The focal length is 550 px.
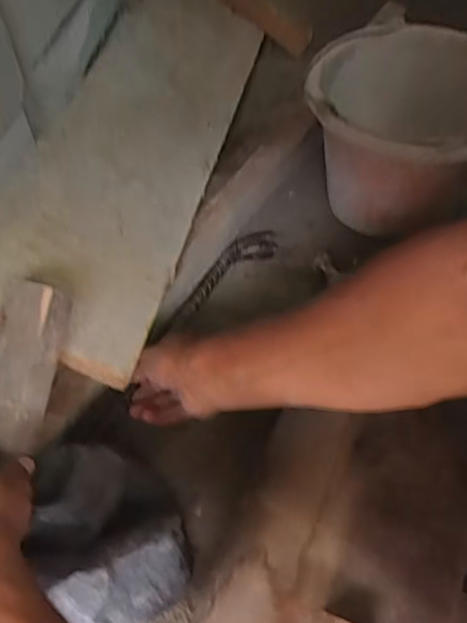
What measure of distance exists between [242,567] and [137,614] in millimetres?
102

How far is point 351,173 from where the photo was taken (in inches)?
26.29

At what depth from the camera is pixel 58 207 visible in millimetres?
585

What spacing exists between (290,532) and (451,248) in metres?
0.249

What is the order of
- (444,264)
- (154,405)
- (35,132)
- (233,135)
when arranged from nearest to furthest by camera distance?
(444,264), (154,405), (35,132), (233,135)

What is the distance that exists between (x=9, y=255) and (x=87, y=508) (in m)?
0.256

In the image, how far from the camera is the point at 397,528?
0.438 m

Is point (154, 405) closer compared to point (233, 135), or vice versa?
point (154, 405)

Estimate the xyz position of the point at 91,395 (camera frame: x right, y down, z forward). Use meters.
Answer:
(-0.148, 0.089, 0.564)

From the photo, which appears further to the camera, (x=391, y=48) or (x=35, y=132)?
(x=391, y=48)

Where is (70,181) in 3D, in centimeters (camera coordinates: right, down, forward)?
(-17.3, -13.2, 61.4)

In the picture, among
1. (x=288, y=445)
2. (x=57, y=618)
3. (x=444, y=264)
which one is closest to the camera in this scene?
(x=57, y=618)

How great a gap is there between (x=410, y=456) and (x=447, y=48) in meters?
0.506

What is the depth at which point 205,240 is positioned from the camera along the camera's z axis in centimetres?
69.8

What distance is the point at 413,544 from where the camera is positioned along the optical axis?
43.1 centimetres

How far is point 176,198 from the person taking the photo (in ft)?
2.249

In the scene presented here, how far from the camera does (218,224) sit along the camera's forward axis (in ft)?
2.329

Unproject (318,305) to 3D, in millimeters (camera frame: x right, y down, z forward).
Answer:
(57, -1, 381)

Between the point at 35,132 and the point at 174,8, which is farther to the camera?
the point at 174,8

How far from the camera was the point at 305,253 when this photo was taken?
0.754 metres

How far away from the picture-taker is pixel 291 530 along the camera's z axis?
0.428 metres

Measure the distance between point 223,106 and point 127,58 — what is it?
0.450 ft

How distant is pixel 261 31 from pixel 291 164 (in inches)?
13.01
